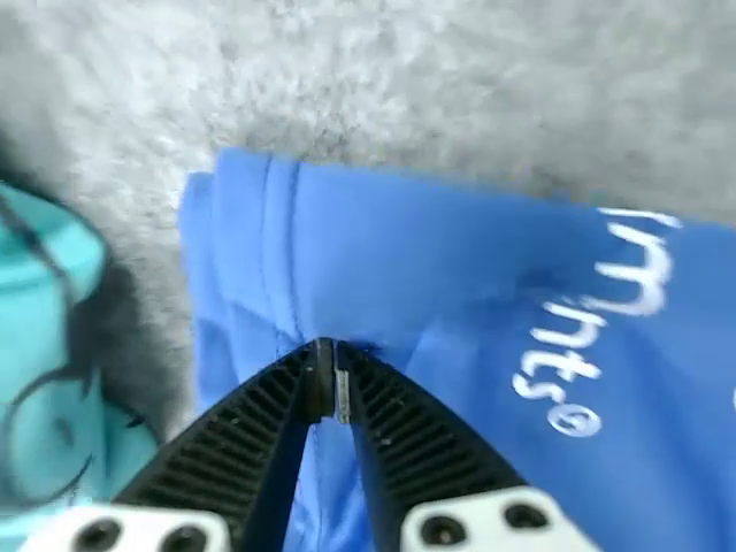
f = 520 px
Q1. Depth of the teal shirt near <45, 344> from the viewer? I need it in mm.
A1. 104 mm.

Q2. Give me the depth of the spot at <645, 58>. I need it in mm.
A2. 108 mm.

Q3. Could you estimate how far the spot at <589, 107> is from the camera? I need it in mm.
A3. 112 mm.

